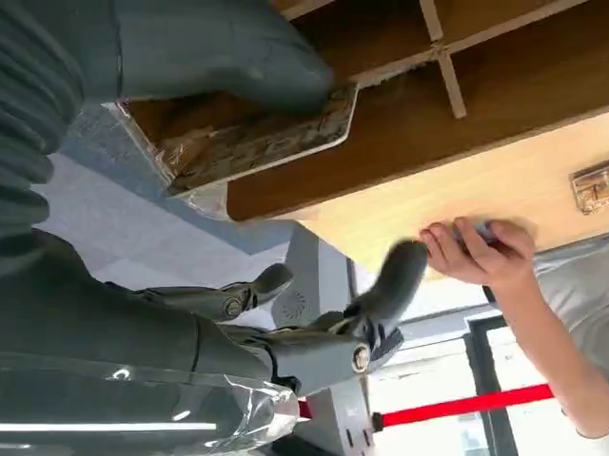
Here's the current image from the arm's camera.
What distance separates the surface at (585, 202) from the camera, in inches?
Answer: 17 in.
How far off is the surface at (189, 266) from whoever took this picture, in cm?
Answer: 223 cm.
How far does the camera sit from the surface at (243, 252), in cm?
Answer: 213 cm.
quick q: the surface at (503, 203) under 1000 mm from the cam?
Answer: Yes.
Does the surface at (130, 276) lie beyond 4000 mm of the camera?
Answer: No.
